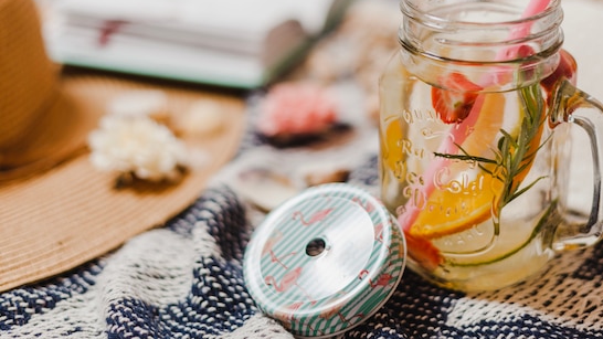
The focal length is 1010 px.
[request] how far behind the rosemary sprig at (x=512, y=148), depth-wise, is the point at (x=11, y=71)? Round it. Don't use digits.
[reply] Thirteen centimetres
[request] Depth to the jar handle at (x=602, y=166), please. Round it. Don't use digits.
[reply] Forty-four centimetres
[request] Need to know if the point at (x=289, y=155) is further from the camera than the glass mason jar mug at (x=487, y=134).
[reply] Yes
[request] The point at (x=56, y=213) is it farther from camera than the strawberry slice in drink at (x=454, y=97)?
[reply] Yes
